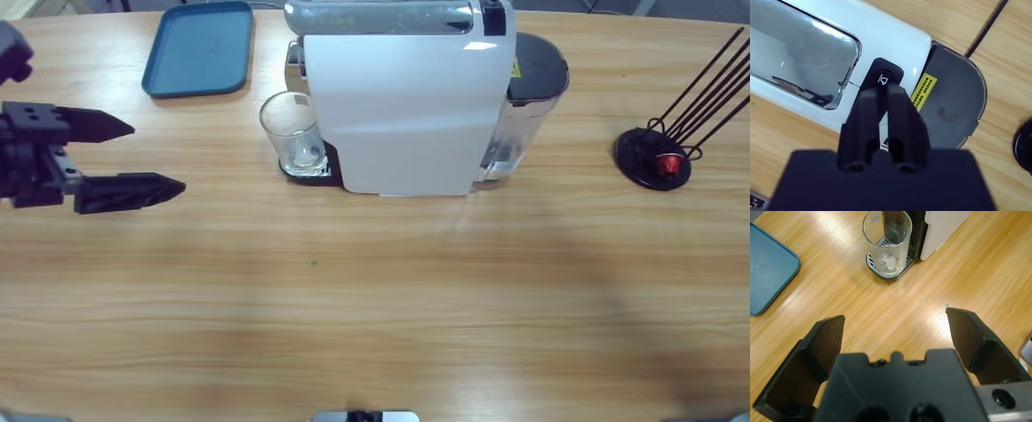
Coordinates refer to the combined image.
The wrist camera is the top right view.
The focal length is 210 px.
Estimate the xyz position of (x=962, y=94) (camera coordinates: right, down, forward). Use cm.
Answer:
(6.1, -1.0, 18.4)

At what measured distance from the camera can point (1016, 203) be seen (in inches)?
15.89

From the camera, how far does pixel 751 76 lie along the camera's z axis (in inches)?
5.20

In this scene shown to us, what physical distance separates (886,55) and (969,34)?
0.254 metres

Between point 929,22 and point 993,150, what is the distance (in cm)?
24.6

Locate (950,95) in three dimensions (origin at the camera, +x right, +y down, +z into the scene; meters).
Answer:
(0.052, -0.009, 0.184)

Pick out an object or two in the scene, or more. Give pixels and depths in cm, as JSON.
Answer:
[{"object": "black button", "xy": [886, 72], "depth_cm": 12.8}]

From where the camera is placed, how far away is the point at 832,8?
0.415 feet

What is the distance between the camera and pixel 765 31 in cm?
12.3

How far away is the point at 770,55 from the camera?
0.127 metres

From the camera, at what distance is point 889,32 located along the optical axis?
0.434 feet

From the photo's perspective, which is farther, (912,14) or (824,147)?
(824,147)

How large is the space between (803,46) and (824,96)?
3.3 centimetres

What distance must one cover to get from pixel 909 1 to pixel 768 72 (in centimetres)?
26.1

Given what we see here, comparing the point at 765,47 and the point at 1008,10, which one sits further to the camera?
the point at 1008,10

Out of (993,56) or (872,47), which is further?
(993,56)

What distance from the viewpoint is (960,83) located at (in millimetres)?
181

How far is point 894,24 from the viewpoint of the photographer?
0.137 metres
